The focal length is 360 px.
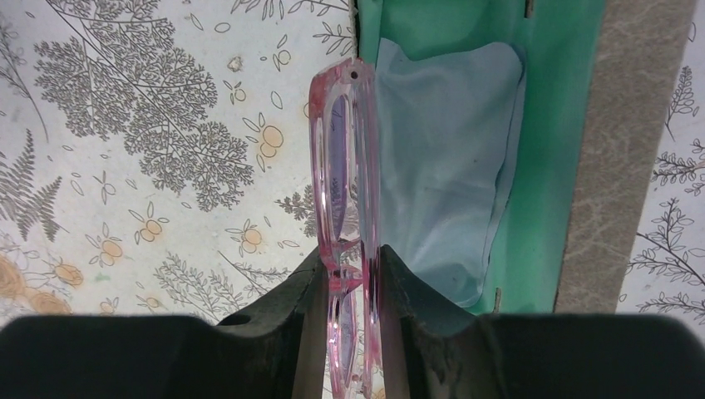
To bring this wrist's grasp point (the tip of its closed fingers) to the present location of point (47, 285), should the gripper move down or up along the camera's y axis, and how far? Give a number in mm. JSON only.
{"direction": "down", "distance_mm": 37}

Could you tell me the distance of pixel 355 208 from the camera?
0.425 ft

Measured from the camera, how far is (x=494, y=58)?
0.464 feet

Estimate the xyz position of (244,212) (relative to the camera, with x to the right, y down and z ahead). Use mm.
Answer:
(-61, 5, 197)

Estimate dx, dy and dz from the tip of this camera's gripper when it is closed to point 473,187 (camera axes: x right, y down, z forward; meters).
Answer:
(0.055, -0.026, 0.016)

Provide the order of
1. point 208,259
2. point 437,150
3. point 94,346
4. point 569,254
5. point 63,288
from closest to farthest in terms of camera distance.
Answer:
point 94,346 < point 569,254 < point 437,150 < point 208,259 < point 63,288

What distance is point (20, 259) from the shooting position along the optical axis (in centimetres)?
23.4

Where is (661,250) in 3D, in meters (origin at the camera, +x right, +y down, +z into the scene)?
(0.150, 0.023, 0.175)

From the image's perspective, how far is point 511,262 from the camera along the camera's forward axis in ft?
0.54

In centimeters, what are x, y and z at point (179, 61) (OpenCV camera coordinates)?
(-8.3, -6.7, 16.8)

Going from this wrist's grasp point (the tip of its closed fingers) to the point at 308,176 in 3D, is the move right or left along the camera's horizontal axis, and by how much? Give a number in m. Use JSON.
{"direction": "left", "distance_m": 0.024}

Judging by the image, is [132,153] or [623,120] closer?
[623,120]

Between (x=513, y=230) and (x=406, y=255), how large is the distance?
0.05 m

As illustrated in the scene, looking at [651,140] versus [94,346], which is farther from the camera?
[651,140]

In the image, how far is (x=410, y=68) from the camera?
0.15 metres

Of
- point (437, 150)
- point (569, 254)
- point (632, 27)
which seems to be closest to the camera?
point (632, 27)

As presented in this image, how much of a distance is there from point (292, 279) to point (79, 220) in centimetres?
18.8

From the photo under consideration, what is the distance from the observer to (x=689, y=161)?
0.16 m

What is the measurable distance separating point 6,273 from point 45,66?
6.12 inches

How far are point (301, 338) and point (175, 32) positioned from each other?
0.16 metres

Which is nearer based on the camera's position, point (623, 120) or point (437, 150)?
point (623, 120)

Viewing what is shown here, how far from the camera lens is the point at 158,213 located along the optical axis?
204mm

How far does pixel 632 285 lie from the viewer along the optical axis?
0.605 ft

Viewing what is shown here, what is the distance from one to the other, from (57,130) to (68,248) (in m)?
0.08

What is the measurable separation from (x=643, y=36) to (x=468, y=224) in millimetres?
114

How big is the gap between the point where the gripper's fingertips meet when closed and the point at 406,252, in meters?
0.05

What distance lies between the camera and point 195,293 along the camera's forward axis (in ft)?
0.74
